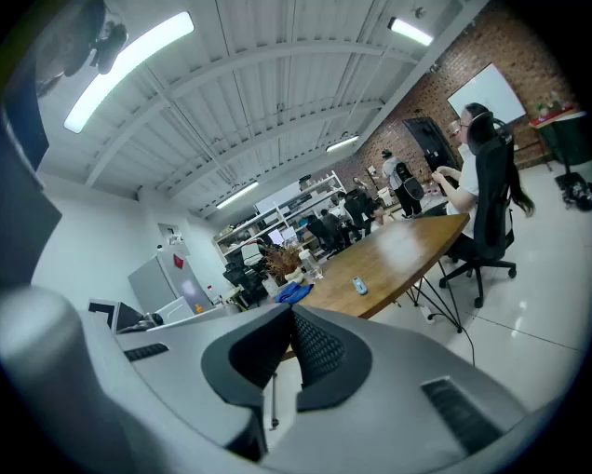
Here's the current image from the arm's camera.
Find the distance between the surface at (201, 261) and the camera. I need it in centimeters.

233.1 centimeters

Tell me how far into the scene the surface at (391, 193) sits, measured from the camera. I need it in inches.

131.2 inches

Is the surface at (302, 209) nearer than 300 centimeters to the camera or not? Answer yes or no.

no

